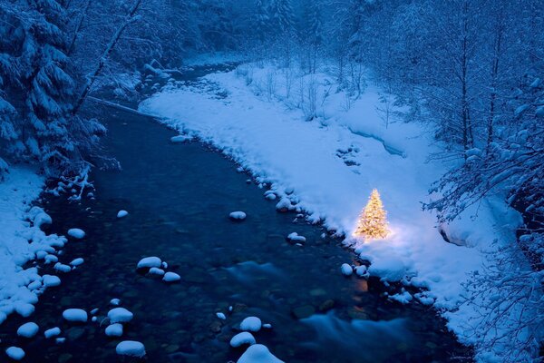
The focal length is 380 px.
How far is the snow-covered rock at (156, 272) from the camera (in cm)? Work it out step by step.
Edges: (148, 269), (165, 272)
True size ≈ 36.1 cm
Size in the image = √((165 − 148)² + (272 − 269)²) = 17 px
Distance = focal length × true size ÷ size in the image = 380 × 36.1 ÷ 17 = 806.9 cm
